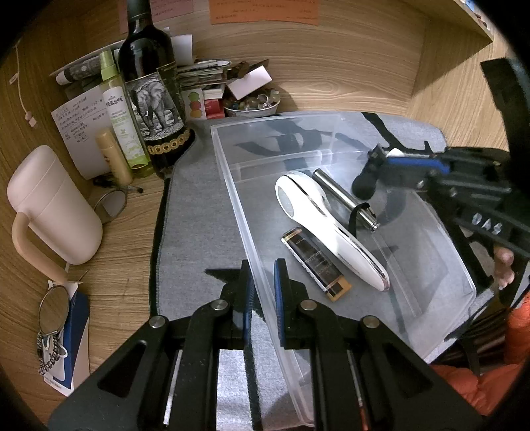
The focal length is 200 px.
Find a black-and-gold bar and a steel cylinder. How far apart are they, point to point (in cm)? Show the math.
Black-and-gold bar: at (315, 261), depth ≈ 17.6 cm
Steel cylinder: at (344, 198), depth ≈ 22.3 cm
Offset across the image ≈ 7.7 cm
Depth offset = 22.3 − 17.6 = 4.7 cm
Total distance = √(offset across the image² + depth offset²) = √(7.7² + 4.7²) = 9.0 cm
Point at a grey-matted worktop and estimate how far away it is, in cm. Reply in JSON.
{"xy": [198, 215], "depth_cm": 22.3}
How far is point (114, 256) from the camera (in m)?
0.20
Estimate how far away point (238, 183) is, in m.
0.25
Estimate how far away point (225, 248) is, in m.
0.20
